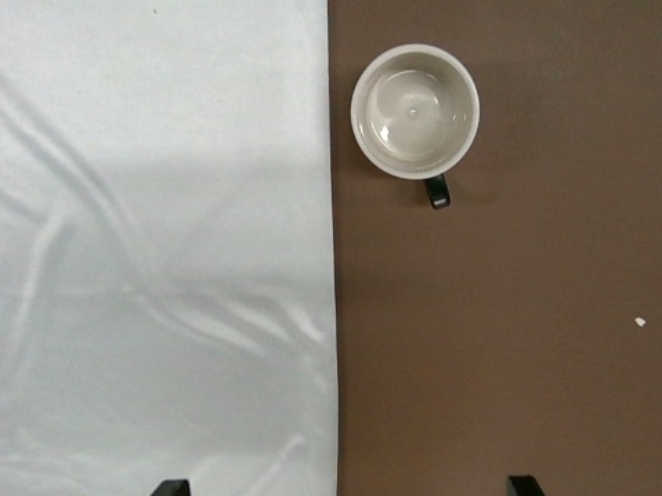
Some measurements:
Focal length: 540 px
how wide the cup at <415, 96> is? I need it in centimeters.
Answer: 10
Depth reading at the cup at <415, 96>? I need it in centimeters.
Answer: 47
